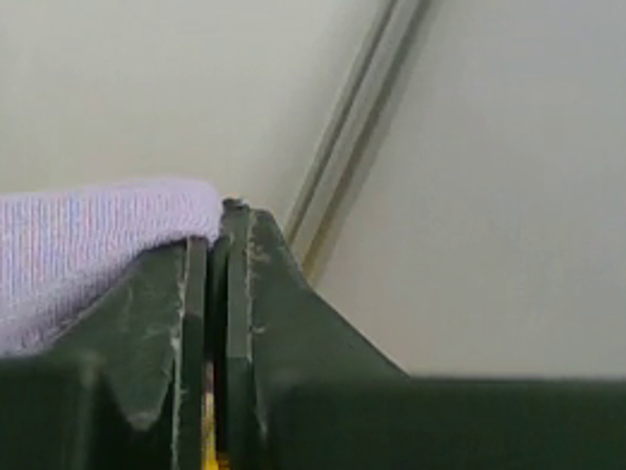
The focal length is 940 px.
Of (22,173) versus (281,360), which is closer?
(281,360)

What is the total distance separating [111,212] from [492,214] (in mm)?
492

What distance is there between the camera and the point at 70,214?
4.93 inches

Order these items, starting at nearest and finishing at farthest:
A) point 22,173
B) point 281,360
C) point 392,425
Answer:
point 392,425
point 281,360
point 22,173

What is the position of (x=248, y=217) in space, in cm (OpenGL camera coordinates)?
(-1.0, 0.3, -13.8)

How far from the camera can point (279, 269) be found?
0.113m

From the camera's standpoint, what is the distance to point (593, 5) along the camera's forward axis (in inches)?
20.97

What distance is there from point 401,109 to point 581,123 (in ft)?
0.566

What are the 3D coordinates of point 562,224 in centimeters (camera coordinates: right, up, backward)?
(14.2, 0.7, -55.2)

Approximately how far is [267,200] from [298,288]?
2.095ft

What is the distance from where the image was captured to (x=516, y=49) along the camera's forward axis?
0.585 metres

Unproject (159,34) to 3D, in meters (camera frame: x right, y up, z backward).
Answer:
(-0.103, 0.134, -0.613)

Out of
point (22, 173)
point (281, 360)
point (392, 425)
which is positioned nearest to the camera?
point (392, 425)

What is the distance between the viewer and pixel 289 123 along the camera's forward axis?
0.704 m

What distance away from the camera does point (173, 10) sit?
0.604m

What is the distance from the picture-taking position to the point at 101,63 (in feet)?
2.005

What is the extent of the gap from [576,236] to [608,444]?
1.722ft

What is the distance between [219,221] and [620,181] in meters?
0.424

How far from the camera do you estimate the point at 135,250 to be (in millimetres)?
127

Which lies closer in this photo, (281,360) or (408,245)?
(281,360)

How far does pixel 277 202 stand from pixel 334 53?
13.4 cm

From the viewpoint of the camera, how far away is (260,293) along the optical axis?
0.104 meters
